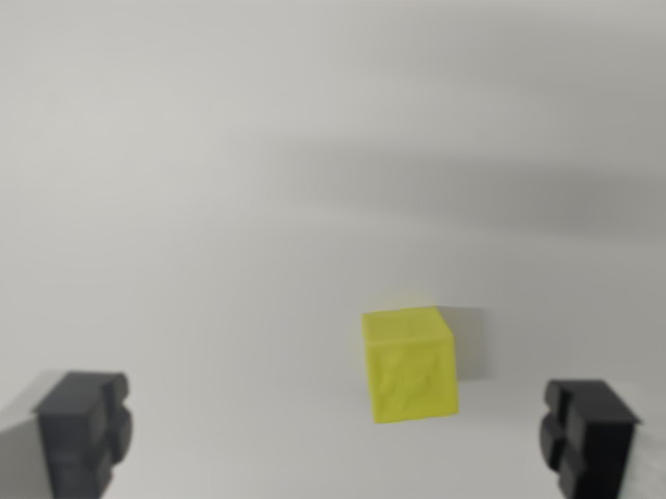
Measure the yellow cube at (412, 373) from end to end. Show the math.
Physical size: about 7.2 cm
Opposite edges: (405, 309), (417, 418)
Size in the image = sqrt((417 - 405)^2 + (418 - 309)^2) = 110 px
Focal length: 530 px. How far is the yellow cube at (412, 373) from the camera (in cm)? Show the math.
Distance = focal length * physical size / size in the image = 530 * 7.2 / 110 = 34.7 cm
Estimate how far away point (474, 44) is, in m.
0.331
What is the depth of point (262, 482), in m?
0.399
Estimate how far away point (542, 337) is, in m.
0.376
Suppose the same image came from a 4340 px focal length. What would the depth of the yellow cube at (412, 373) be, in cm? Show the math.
Distance = focal length * physical size / size in the image = 4340 * 7.2 / 110 = 284.1 cm
